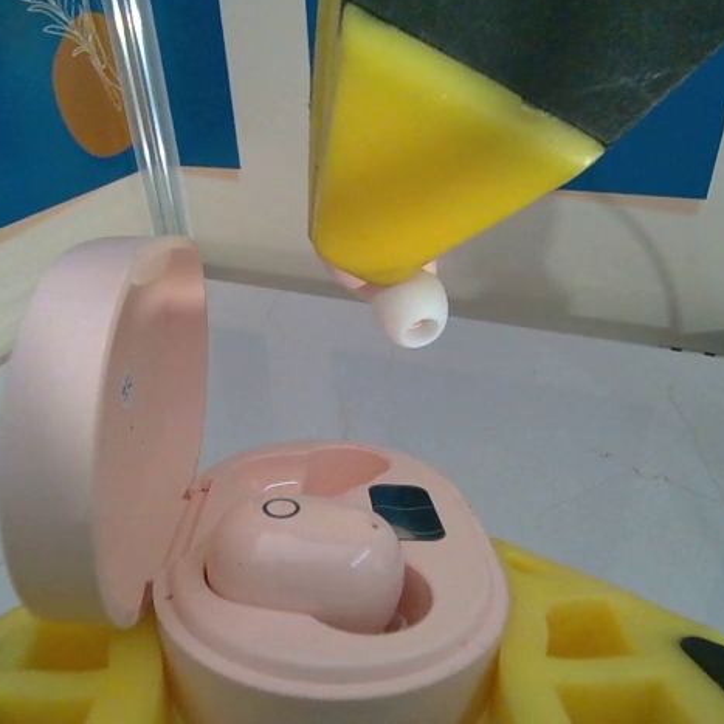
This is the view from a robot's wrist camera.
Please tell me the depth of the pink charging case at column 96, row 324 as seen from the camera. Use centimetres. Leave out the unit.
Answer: 4.9
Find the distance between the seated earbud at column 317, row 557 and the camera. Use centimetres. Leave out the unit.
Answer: 6.1
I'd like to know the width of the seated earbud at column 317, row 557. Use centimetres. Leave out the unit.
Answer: 1.3
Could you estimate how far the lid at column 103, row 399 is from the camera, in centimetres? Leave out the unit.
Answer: 4.9
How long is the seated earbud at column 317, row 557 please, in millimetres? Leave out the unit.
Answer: 20
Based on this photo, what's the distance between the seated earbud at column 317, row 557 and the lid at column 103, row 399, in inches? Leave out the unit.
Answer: 1.0
